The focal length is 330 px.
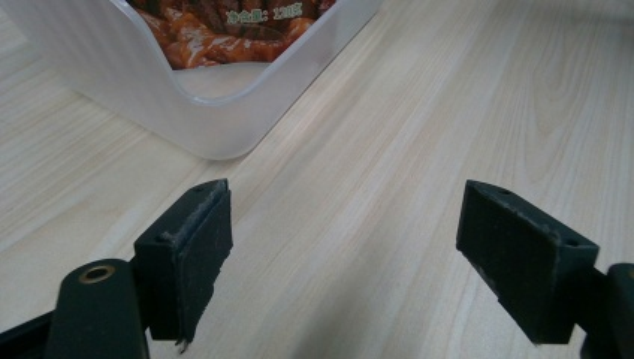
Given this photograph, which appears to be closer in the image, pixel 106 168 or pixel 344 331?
pixel 344 331

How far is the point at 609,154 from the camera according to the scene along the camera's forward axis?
0.197 metres

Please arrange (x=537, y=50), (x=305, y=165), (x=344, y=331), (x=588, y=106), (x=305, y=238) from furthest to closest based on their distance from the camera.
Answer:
(x=537, y=50)
(x=588, y=106)
(x=305, y=165)
(x=305, y=238)
(x=344, y=331)

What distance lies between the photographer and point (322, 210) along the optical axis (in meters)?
0.162

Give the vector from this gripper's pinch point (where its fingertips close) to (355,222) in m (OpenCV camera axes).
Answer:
(0.009, 0.013, 0.046)

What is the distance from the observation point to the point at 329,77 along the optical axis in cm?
21.9

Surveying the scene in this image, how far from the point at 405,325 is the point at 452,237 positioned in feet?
0.164

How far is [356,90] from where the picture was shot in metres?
0.213

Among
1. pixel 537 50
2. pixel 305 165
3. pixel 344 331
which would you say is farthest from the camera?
pixel 537 50

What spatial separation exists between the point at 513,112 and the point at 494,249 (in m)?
0.176

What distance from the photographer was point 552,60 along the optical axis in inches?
9.77

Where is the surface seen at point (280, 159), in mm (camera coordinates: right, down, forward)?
(-20, -11, 177)

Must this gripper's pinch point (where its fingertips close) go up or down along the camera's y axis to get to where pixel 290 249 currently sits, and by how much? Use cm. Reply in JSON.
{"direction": "down", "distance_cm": 2.4}

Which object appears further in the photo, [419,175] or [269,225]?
[419,175]

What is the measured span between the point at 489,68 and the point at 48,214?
28.4cm

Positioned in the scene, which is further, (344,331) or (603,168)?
(603,168)

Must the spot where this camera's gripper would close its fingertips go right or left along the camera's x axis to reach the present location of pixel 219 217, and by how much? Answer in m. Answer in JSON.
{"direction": "left", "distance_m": 0.034}

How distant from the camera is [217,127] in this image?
0.460ft

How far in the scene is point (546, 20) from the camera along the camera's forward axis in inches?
11.07

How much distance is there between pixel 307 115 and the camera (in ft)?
0.648

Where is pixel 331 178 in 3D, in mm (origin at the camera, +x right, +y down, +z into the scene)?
(7, -1, 173)

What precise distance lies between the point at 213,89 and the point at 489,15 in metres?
0.244

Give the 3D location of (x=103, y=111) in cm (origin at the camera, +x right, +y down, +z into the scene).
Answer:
(-12.4, -4.0, 18.7)

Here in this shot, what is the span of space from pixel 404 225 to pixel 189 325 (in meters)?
0.118

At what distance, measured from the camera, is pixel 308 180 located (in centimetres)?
17.1

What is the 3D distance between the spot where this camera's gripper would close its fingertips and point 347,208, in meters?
0.051

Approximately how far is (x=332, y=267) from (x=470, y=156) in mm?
106
